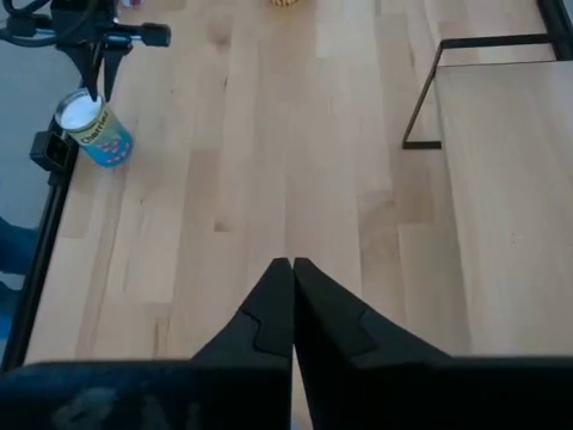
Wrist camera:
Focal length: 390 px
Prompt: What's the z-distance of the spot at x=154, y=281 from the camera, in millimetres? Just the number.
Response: 488

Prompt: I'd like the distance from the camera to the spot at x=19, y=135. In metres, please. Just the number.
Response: 1.611

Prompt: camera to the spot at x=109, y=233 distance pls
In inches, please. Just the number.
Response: 20.5

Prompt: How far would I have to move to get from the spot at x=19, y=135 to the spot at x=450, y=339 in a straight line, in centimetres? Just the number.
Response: 187.2

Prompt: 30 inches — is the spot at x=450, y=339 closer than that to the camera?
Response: Yes

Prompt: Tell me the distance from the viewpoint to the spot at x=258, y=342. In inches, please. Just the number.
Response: 2.4

